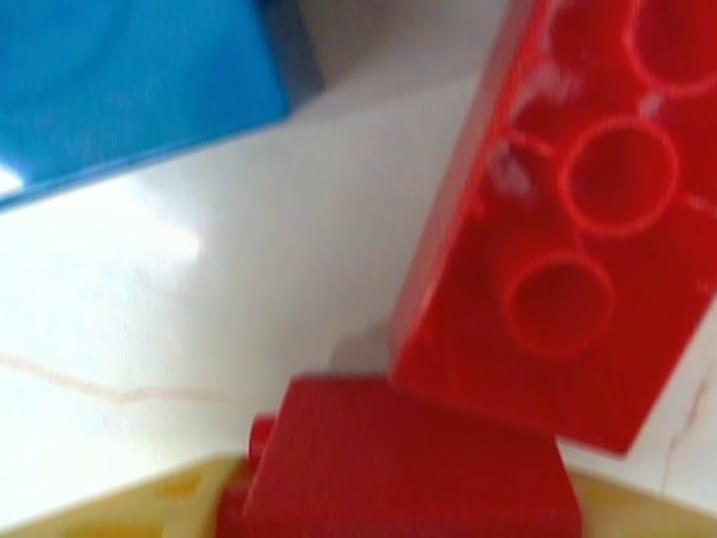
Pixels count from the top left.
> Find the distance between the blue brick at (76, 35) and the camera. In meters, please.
0.054
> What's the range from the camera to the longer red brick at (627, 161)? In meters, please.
0.066
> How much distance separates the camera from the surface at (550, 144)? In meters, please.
0.065
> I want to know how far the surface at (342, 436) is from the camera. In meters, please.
0.084
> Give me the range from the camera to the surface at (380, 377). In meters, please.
0.097
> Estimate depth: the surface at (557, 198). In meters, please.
0.067
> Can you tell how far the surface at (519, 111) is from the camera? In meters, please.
0.064
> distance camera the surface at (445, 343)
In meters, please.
0.072
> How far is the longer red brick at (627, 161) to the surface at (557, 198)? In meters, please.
0.009
